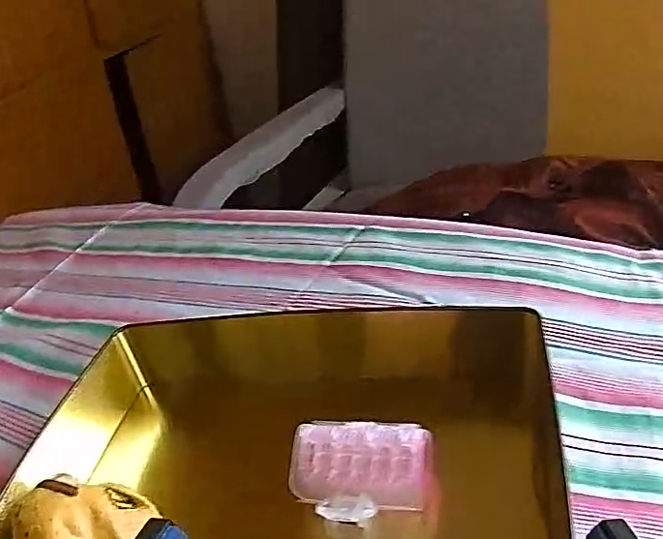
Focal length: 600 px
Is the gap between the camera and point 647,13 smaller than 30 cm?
no
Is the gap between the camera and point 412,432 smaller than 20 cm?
no
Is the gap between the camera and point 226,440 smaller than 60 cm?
yes
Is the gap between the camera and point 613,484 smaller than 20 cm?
no
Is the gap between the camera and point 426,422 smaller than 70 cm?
yes
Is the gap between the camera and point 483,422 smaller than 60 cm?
yes
